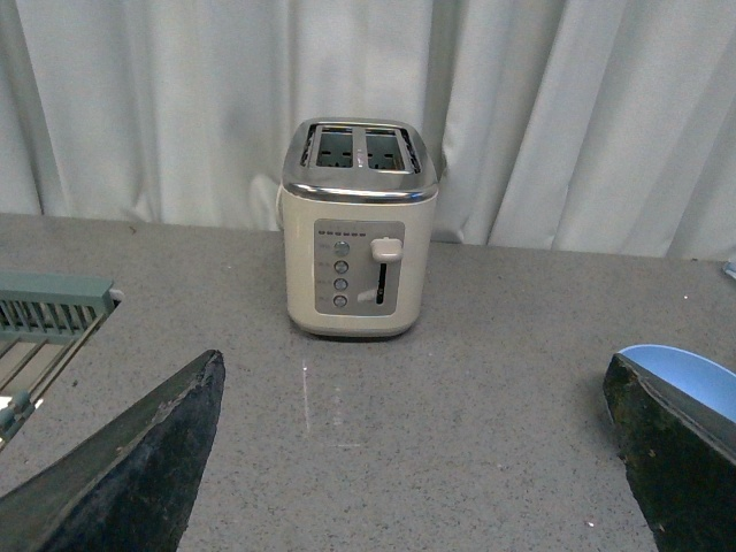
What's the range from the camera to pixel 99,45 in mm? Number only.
591

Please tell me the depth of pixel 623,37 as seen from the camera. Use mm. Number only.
561

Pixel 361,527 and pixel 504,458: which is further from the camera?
pixel 504,458

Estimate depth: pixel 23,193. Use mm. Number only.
718

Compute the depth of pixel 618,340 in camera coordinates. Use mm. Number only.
548

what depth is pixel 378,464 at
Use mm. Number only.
389

